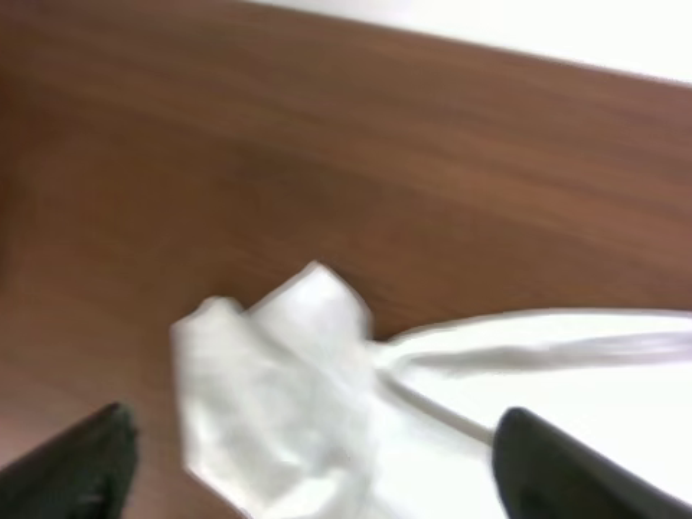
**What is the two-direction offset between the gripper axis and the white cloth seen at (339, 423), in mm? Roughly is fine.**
15 mm to the right and 151 mm down

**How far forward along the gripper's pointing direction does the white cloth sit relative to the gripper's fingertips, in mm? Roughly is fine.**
roughly 158 mm

